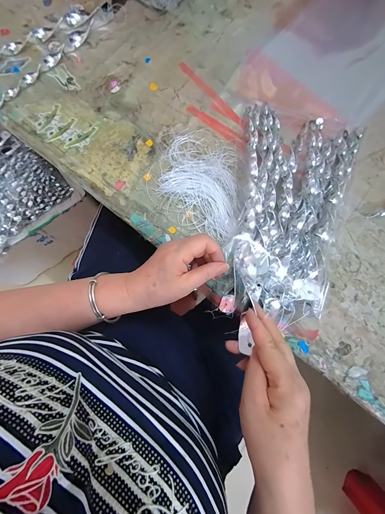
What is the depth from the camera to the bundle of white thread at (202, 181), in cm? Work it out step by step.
Edges: (198, 130), (198, 232)
True span across the view ≈ 16.4 cm
Span in pixels = 232 − 130 = 102 px
Focal length ≈ 240 px
Distance = focal length × true span ÷ span in pixels = 240 × 16.4 ÷ 102 = 38.6 cm
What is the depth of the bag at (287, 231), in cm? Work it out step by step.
Edges: (322, 120), (277, 325)
True span across the view ≈ 31.5 cm
Span in pixels = √((322 − 277)² + (325 − 120)²) = 210 px
Distance = focal length × true span ÷ span in pixels = 240 × 31.5 ÷ 210 = 36.0 cm
